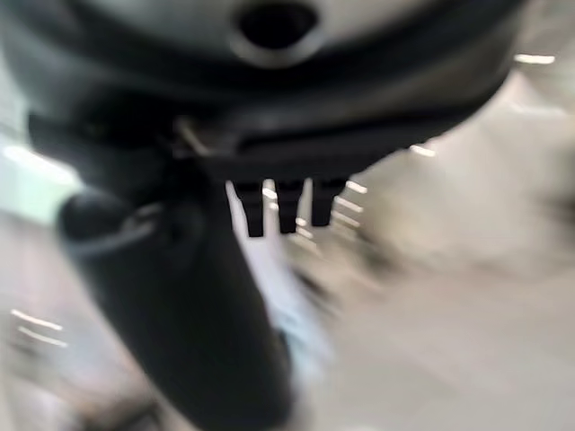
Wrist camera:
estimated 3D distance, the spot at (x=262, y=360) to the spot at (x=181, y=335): 2.9 cm.
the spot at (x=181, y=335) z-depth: 6.9 cm.
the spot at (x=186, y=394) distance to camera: 7.6 cm.
